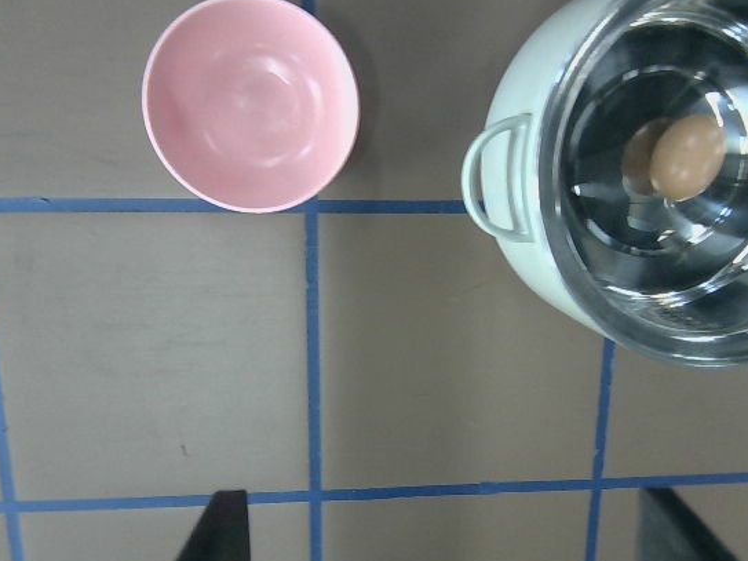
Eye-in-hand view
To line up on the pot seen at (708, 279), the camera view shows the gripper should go up.
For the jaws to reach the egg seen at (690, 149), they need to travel 18.2 centimetres to the right, 11.1 centimetres up and 26.3 centimetres forward.
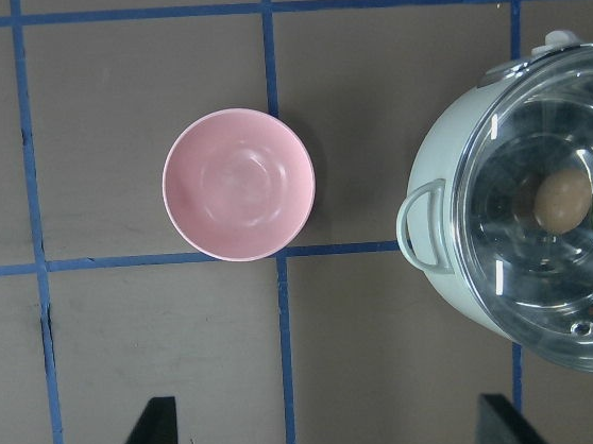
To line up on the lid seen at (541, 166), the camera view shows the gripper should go up.
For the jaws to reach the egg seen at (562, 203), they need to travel 22.7 centimetres to the right, 5.3 centimetres up and 26.9 centimetres forward.
